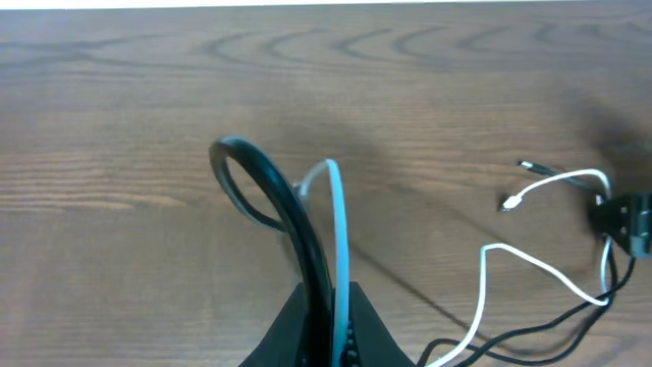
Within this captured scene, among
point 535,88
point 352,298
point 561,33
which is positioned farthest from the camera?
point 561,33

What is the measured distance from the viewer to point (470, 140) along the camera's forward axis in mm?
445

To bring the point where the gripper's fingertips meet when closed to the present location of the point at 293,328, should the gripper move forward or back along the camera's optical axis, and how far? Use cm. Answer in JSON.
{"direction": "back", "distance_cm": 2.9}

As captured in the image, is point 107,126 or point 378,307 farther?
point 107,126

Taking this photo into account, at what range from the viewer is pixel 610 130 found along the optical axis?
46.1cm

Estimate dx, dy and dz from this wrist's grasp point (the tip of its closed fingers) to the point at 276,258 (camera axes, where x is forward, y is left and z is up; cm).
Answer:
(27.1, 5.6, -4.8)

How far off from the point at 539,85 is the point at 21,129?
2.373 feet

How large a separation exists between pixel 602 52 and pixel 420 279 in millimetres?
498

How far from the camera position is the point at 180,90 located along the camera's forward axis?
46.2 centimetres

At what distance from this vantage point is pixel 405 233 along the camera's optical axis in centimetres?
38.3

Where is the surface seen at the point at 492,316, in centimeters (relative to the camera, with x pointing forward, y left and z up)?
(34.7, -17.4, -14.0)

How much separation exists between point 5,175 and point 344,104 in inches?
16.94

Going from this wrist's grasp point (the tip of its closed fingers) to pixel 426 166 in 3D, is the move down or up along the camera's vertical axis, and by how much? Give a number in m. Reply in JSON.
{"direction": "up", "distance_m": 0.056}

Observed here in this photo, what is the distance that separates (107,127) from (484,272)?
0.499m

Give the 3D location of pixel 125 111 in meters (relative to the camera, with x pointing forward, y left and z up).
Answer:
(0.443, 0.273, 0.098)

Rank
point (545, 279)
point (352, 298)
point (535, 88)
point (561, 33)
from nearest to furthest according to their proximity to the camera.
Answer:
1. point (352, 298)
2. point (545, 279)
3. point (535, 88)
4. point (561, 33)

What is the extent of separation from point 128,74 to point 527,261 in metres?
0.577

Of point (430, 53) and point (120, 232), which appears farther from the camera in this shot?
point (430, 53)

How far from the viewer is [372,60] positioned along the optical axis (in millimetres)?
502

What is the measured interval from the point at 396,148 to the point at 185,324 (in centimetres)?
31.8

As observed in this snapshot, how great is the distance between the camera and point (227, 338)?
0.329 m

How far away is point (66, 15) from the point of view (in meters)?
0.519

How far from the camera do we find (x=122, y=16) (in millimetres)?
524

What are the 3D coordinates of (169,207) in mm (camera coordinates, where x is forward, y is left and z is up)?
(387, 186, -27)

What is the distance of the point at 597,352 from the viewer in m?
0.336

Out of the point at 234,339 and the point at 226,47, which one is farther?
the point at 226,47

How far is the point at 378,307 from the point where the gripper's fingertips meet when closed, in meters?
0.275
